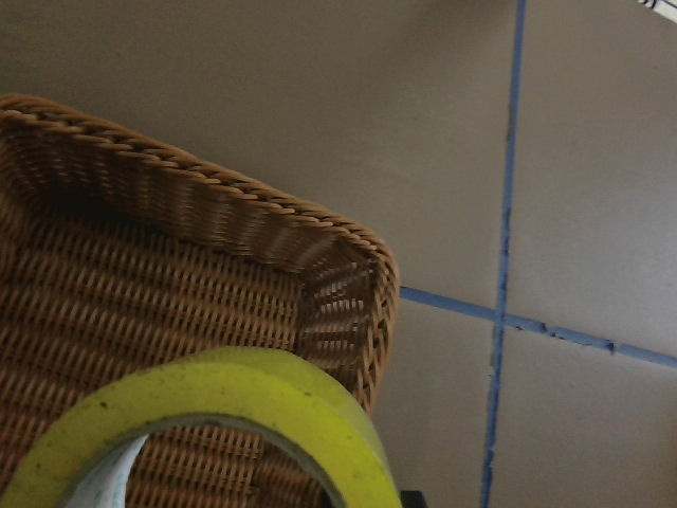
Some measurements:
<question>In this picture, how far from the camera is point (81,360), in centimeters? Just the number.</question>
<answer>26.6</answer>
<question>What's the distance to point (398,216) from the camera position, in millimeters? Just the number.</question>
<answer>352</answer>
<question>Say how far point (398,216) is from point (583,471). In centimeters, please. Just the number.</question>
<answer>22.8</answer>
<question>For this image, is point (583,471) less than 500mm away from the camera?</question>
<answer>Yes</answer>
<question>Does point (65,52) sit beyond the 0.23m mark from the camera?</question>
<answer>Yes</answer>
